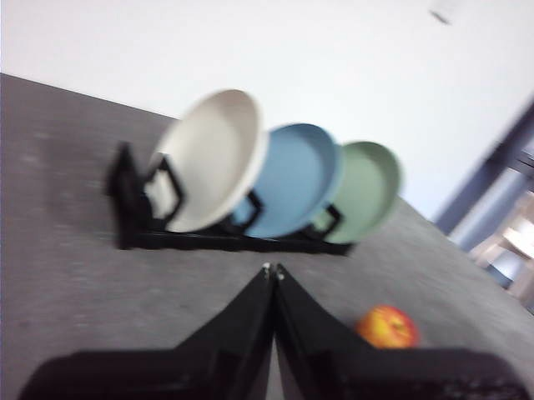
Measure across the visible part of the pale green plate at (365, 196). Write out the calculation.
True size: about 17.7 cm
Opposite edges: (357, 240), (375, 143)
Size in the image = sqrt((375 - 357)^2 + (240 - 143)^2) = 99 px
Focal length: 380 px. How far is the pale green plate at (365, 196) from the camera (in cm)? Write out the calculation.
Depth = focal length * true size / size in the image = 380 * 17.7 / 99 = 67.9 cm
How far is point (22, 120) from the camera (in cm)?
56.4
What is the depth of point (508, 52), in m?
1.23
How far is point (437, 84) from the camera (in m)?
1.18
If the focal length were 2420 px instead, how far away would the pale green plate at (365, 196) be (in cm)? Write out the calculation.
Depth = focal length * true size / size in the image = 2420 * 17.7 / 99 = 432.7 cm
